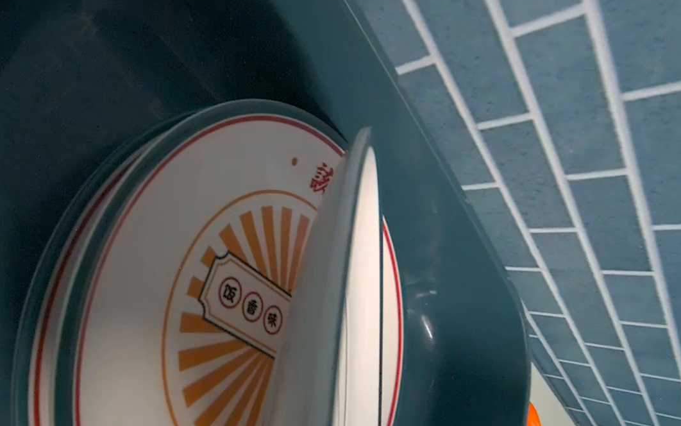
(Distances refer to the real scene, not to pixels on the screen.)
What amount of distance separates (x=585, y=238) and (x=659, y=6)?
20.1 centimetres

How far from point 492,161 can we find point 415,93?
0.08 metres

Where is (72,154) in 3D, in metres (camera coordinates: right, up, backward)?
(-0.101, 0.020, -0.148)

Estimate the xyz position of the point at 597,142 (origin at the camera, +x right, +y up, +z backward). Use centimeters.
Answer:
(16.3, 4.3, -31.3)

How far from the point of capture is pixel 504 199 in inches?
15.32

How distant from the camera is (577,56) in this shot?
26.8 cm

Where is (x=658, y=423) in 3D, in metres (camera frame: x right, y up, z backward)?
(0.430, -0.271, -0.674)

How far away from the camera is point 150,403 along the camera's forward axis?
12.4cm

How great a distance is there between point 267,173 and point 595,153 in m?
0.25

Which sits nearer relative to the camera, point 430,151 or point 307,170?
point 307,170

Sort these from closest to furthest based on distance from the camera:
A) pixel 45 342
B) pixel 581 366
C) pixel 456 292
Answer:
pixel 45 342
pixel 456 292
pixel 581 366

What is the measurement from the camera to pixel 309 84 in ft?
0.66

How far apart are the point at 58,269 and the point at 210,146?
0.06m

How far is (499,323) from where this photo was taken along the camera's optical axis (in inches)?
12.34

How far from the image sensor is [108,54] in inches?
6.25

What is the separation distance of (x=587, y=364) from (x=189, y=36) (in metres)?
0.60

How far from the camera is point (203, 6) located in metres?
0.18

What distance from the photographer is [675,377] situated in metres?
0.55

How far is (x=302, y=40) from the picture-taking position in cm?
18.4

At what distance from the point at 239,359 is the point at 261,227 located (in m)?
0.05

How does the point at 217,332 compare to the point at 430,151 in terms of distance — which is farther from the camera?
the point at 430,151

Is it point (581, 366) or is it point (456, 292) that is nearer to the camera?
point (456, 292)

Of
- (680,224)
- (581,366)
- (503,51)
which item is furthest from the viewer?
(581,366)
